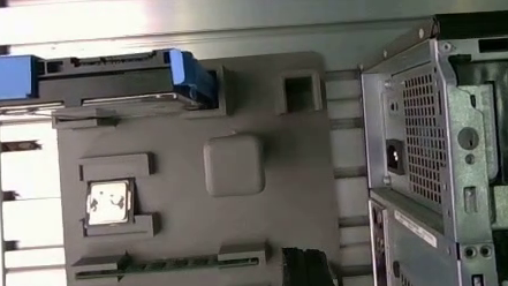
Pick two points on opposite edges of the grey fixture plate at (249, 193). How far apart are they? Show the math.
Actual size ≈ 21.4 cm
Edge pixels: (62, 205), (331, 177)
Size in pixels = √((331 − 62)² + (205 − 177)²) = 270 px
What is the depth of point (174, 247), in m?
0.357
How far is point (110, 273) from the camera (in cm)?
33.5
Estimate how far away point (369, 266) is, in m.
0.364
